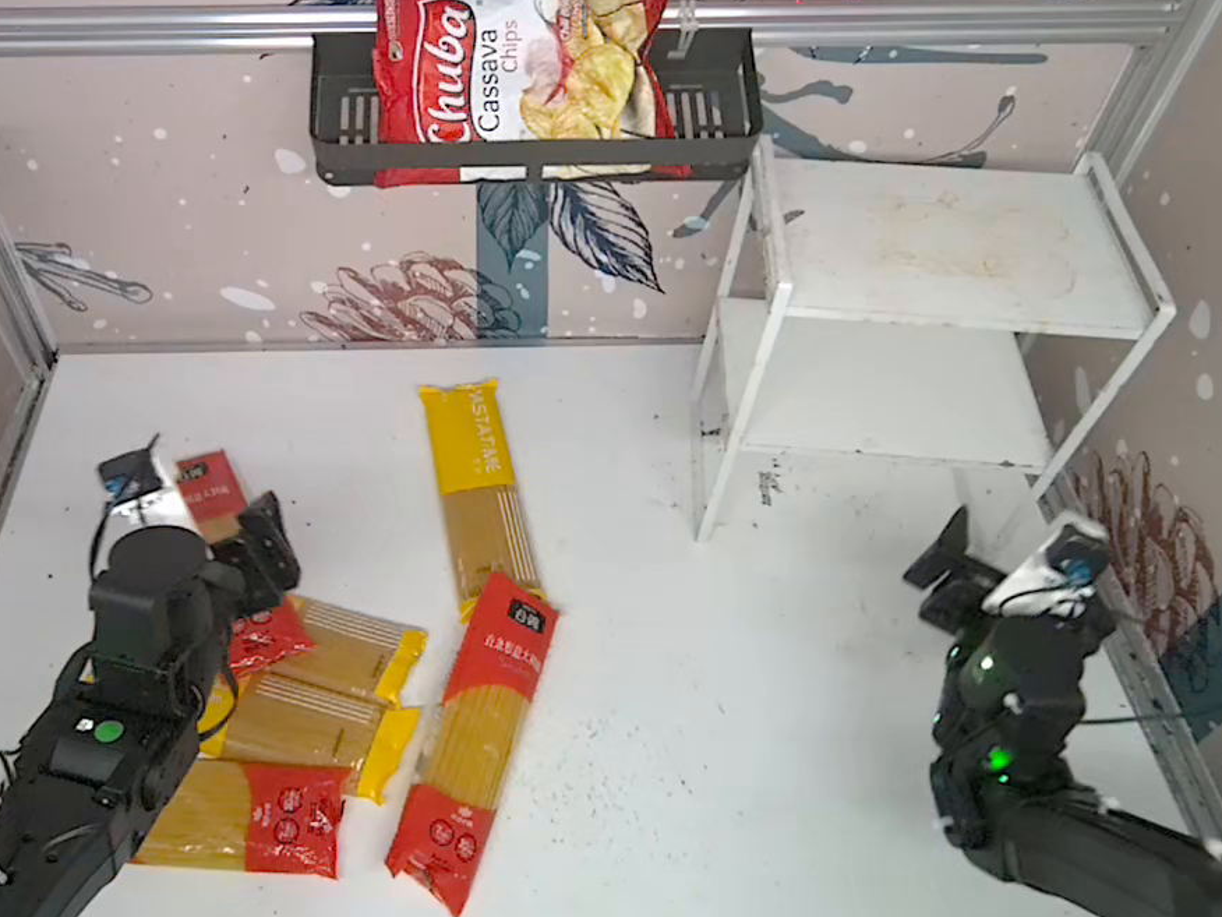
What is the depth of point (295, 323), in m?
1.262
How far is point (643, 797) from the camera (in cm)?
88.3
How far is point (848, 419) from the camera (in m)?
0.952
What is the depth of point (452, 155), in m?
0.904
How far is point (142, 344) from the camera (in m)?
1.276
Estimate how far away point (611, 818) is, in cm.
87.0
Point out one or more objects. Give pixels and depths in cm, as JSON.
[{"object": "red cassava chips bag", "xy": [493, 74], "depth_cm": 88.7}]
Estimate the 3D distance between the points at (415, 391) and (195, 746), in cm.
61.9
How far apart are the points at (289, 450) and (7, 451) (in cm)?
35.1
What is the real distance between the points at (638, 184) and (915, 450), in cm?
42.1
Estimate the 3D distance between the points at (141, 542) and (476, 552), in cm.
46.8
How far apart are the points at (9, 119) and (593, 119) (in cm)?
60.6
